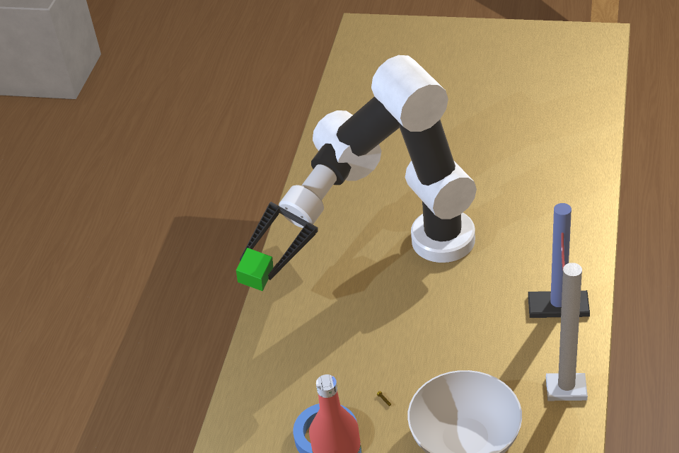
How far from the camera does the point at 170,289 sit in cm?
326.5

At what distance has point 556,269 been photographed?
86.04 inches

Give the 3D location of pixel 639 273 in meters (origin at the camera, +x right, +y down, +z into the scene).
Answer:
(0.766, 0.120, 3.150)

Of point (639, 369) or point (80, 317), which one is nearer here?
point (639, 369)

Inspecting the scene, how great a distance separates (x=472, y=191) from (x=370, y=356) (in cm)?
36.0

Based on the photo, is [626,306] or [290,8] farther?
[290,8]

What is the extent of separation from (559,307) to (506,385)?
0.246 m

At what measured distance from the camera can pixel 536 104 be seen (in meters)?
2.701

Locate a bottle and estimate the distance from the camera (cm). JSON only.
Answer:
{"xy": [332, 422], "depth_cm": 184.3}

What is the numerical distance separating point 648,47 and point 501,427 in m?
2.087

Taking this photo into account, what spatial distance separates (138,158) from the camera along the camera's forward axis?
12.048ft

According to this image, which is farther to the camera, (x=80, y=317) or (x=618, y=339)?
(x=80, y=317)

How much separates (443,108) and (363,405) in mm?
533

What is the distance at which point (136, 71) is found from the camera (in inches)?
157.18

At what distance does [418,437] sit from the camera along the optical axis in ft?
6.723

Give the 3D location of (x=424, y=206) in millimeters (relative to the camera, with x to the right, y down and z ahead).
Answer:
(161, -38, 2336)

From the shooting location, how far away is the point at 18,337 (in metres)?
3.193

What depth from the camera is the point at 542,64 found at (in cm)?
280.3
